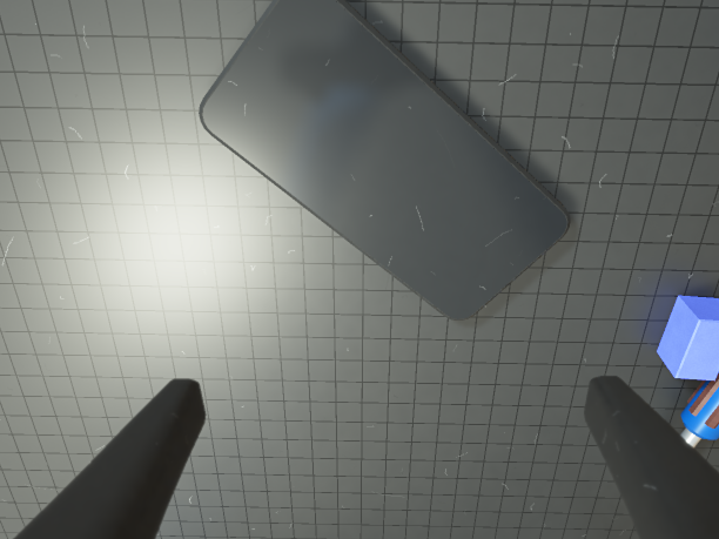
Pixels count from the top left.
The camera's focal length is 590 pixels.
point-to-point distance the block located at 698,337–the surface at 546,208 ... 0.09 m.
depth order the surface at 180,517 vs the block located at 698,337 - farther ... The surface at 180,517.
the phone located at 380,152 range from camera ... 0.24 m.
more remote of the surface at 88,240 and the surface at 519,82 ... The surface at 88,240.
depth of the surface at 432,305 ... 0.27 m.
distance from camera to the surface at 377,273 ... 0.27 m.
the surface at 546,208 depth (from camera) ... 0.25 m.
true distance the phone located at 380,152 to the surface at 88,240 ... 0.14 m.
